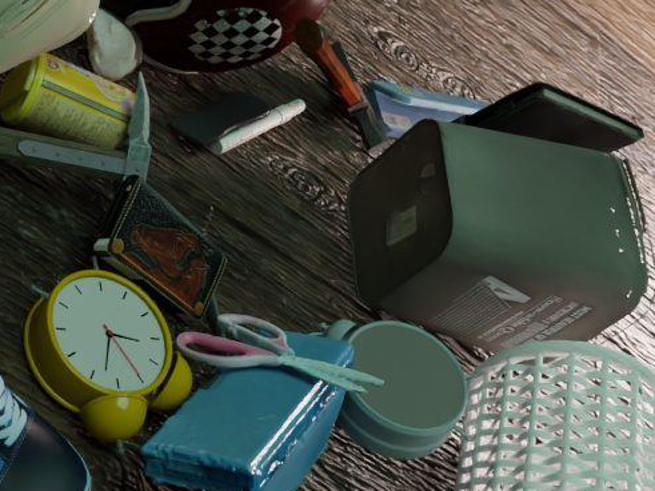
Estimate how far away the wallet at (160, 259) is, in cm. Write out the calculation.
Opposite edges: (125, 178), (212, 325)
Physical span ≈ 14.1 cm
Apparent span = √((212 - 125)² + (325 - 178)²) = 171 px
Focal length ≈ 1220 px
Distance from the camera = focal length · physical span / apparent span = 1220 · 14.1 / 171 = 100.6 cm
